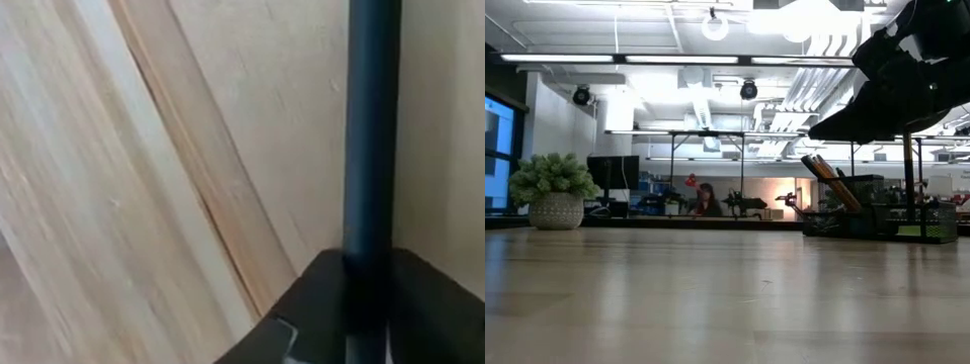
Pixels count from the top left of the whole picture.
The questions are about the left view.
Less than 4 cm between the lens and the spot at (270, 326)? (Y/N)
N

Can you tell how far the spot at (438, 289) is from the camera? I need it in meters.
Around 0.080 m

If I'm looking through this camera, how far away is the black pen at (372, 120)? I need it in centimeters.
Around 9.0 cm

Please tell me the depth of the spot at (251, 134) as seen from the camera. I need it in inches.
Around 4.1 in

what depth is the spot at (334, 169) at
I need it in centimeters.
Around 10.2 cm

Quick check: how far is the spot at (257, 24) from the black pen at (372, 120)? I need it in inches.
Around 1.2 in

